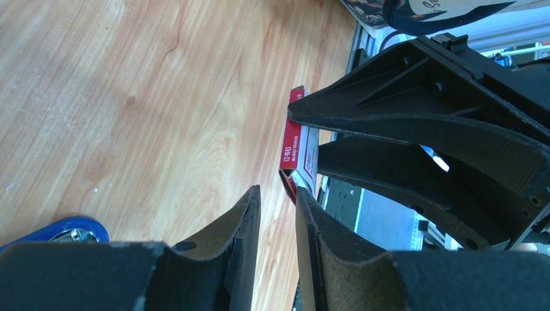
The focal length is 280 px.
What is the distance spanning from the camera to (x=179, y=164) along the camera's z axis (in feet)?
0.739

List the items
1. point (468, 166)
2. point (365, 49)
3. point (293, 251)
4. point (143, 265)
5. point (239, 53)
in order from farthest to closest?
point (365, 49) → point (293, 251) → point (239, 53) → point (468, 166) → point (143, 265)

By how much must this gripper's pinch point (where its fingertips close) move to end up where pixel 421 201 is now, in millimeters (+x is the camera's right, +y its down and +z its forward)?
(83, 8, 11)

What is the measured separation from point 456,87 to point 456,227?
0.247 ft

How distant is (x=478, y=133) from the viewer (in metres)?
0.110

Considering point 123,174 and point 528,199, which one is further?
point 123,174

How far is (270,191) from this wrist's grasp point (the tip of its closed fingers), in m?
0.161

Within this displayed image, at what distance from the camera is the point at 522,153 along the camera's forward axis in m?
0.099

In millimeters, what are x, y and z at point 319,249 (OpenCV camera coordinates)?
(10, 24, 73)

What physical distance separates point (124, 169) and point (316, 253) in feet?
0.553

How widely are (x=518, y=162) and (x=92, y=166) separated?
22.1cm

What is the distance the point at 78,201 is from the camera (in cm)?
17.3

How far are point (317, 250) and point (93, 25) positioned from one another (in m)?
0.198

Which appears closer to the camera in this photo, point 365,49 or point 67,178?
point 67,178

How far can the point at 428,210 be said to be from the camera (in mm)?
161

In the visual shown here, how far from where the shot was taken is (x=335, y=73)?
41.5cm

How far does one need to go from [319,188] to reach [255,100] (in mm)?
160

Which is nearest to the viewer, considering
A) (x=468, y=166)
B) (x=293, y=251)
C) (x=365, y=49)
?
(x=468, y=166)

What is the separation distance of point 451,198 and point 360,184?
5.0 centimetres

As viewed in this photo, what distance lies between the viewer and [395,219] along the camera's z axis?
61.6 centimetres

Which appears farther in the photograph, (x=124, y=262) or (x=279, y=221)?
(x=279, y=221)

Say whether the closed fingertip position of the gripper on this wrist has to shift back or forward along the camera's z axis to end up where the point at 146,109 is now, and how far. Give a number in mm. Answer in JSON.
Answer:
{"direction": "forward", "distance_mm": 55}

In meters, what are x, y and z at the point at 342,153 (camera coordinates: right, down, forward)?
(0.042, -0.003, 0.191)

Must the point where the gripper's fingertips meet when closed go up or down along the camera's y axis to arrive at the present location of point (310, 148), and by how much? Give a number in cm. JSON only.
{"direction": "up", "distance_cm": 2.3}

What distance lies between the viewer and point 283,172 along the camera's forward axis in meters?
0.146

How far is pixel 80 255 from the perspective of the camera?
0.033m

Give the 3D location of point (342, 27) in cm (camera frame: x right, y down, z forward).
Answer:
(9.6, -20.1, 42.9)
